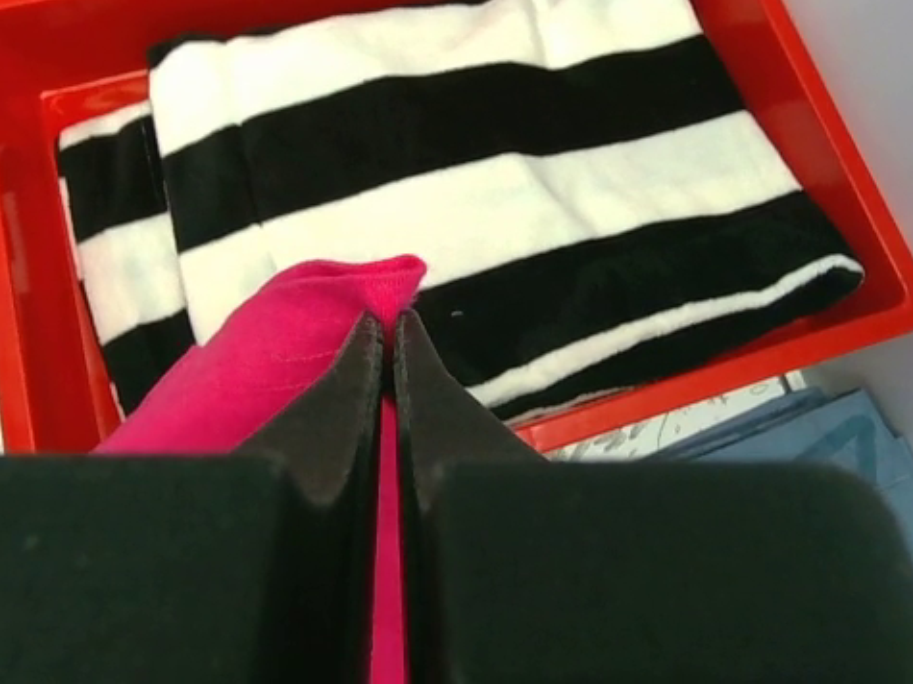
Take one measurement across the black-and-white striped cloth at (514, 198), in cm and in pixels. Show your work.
True size: about 33.7 cm
Endpoints: (178, 264), (772, 148)
Apparent size = sqrt((772 - 178)^2 + (264 - 148)^2) = 605 px
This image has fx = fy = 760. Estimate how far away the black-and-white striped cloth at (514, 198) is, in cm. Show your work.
Depth = focal length * true size / apparent size = 760 * 33.7 / 605 = 42.3 cm
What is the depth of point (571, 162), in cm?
42.4
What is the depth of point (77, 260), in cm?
39.7
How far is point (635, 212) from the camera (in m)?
0.42
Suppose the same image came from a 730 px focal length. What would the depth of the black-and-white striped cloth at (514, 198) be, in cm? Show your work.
Depth = focal length * true size / apparent size = 730 * 33.7 / 605 = 40.7 cm
